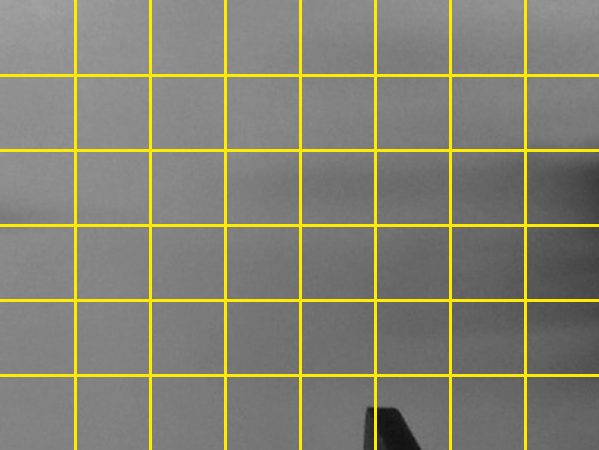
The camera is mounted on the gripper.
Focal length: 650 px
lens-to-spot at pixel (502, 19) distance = 54 cm
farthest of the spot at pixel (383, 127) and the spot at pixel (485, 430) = the spot at pixel (485, 430)
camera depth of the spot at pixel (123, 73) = 50 cm
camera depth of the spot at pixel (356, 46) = 53 cm
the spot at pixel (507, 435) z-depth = 67 cm
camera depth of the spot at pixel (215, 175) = 54 cm
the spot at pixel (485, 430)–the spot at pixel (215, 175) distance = 37 cm
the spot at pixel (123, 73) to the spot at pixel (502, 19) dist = 31 cm
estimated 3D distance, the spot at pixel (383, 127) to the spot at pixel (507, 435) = 34 cm
